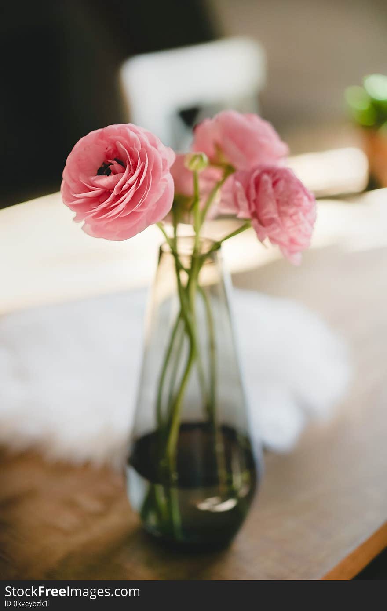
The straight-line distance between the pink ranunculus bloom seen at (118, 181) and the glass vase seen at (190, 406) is 0.182 m.
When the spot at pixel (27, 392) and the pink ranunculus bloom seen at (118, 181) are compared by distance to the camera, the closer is the pink ranunculus bloom seen at (118, 181).
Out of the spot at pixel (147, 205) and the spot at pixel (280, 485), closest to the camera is the spot at pixel (147, 205).
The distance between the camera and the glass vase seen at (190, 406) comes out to 0.609 m.
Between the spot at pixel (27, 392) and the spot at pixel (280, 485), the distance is 0.252 m.
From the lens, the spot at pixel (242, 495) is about 0.621 m away.
